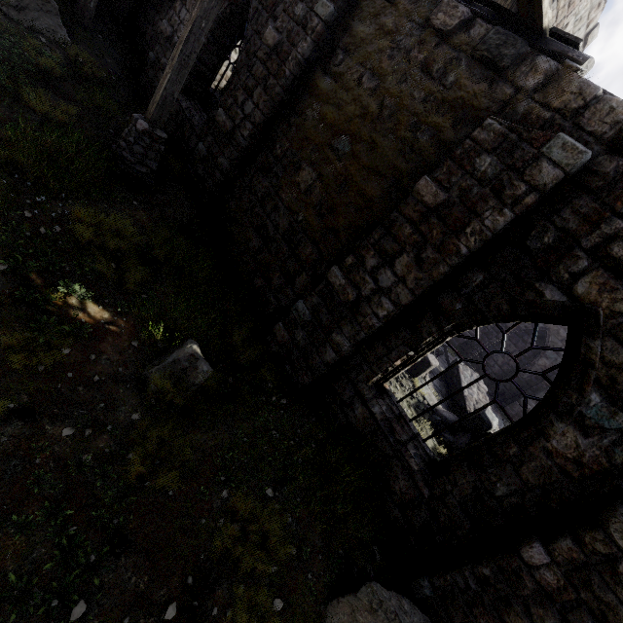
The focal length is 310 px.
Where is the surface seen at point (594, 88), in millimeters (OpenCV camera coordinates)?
(3537, -2795, 3896)

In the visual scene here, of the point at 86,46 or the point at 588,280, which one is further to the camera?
the point at 86,46

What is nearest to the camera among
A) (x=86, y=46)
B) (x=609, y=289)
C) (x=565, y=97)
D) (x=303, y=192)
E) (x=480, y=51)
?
(x=609, y=289)

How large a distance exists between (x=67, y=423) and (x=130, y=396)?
2.54ft

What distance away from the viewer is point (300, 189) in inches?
258

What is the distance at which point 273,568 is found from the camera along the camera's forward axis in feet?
11.9

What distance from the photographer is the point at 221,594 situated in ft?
10.6

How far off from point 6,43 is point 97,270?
573 cm

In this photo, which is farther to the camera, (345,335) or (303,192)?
(303,192)

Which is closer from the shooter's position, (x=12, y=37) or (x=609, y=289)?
(x=609, y=289)

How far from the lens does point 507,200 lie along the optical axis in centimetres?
409

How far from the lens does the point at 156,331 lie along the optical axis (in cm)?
530

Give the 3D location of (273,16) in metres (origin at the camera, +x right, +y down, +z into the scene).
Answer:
(-0.89, -6.81, 7.18)

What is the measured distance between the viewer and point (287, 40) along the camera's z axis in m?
6.49

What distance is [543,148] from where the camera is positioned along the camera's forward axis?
3.88m

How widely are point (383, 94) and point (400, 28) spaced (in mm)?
1096

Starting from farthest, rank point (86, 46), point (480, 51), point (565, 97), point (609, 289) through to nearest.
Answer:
point (86, 46), point (480, 51), point (565, 97), point (609, 289)

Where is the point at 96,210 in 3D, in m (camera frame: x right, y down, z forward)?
(-3.90, -1.83, 5.66)

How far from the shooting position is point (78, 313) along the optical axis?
4469 mm

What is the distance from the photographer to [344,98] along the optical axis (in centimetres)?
601

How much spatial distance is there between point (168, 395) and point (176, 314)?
1513 millimetres

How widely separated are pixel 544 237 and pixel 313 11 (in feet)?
20.0

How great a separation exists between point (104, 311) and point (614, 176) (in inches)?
283
